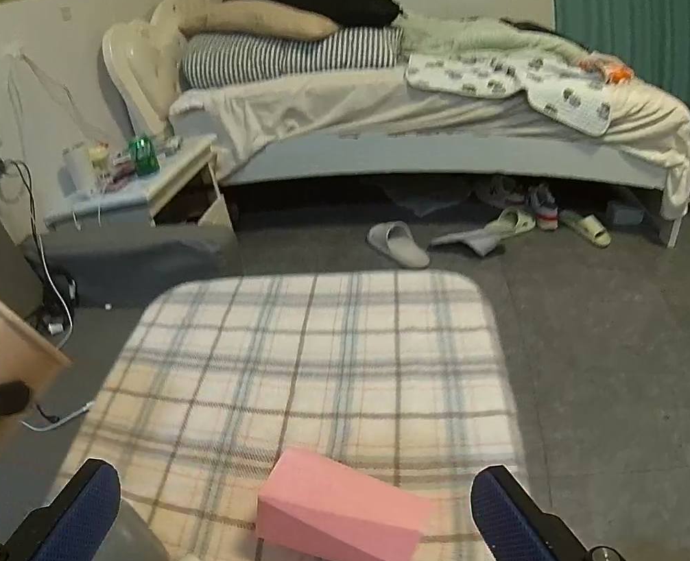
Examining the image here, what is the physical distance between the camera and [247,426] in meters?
0.332

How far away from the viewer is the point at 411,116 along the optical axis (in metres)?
1.322

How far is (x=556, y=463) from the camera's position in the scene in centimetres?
77.5

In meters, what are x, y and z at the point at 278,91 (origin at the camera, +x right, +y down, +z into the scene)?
(-0.212, -0.662, 1.351)

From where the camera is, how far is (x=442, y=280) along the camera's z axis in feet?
1.543

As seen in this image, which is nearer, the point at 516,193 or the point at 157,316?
the point at 157,316

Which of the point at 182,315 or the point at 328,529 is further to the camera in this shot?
the point at 182,315

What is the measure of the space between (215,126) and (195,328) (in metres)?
1.164

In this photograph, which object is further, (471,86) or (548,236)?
(548,236)

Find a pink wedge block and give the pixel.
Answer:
(341, 520)

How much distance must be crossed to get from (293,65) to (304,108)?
0.715 ft

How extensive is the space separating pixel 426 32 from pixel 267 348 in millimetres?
1877

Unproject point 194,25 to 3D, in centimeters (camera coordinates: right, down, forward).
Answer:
(-61.3, -116.0, 153.8)

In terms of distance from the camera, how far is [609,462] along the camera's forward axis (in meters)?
0.749

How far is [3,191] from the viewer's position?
33.12 inches

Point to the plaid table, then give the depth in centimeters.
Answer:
[312,362], 38.7 centimeters

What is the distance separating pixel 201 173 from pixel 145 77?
0.464 metres

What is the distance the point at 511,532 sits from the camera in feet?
0.262

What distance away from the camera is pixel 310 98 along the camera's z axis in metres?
1.347

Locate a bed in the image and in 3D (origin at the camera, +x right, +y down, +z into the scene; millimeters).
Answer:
(422, 114), at (263, -552, 1314)
